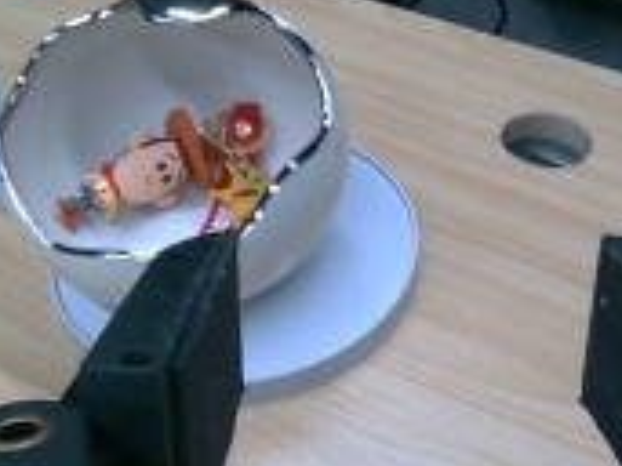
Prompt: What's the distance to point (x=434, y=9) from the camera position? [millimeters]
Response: 1837

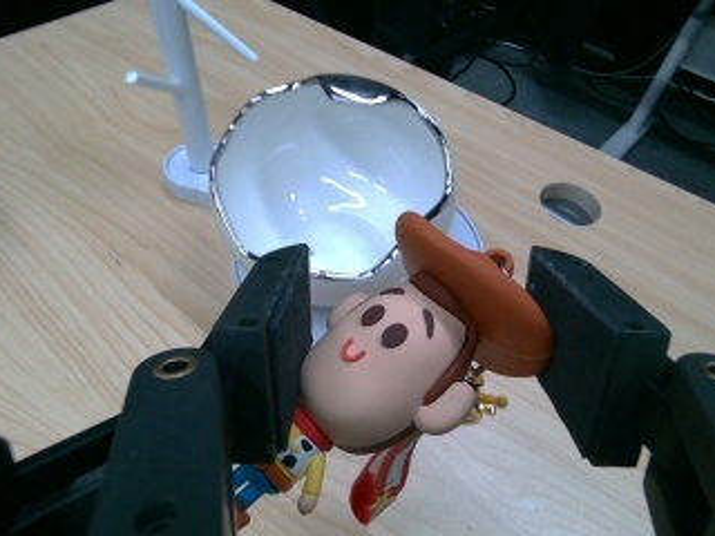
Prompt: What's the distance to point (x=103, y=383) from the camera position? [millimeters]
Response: 276

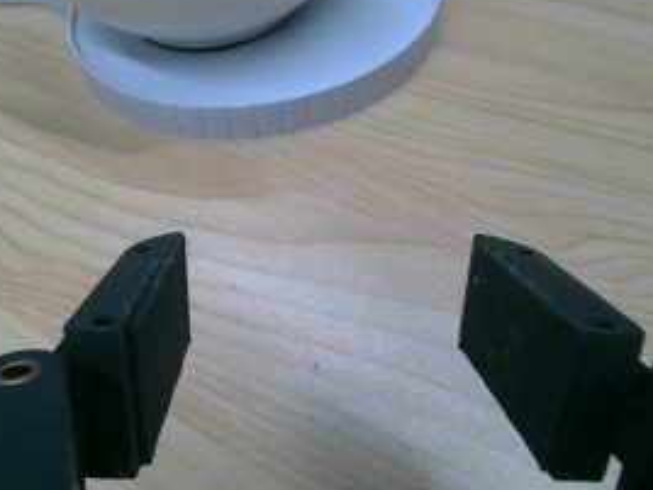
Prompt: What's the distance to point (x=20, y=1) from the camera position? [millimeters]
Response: 270

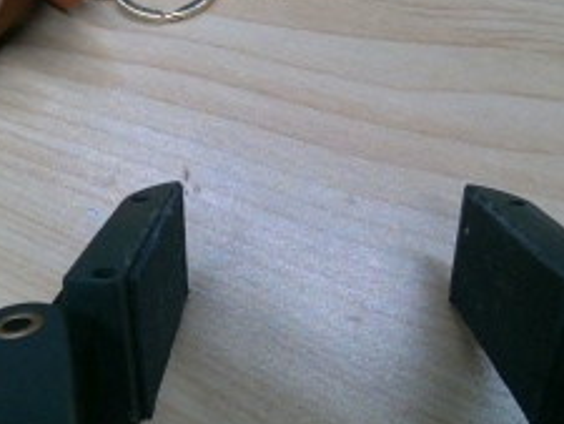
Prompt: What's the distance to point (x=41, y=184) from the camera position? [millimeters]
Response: 120

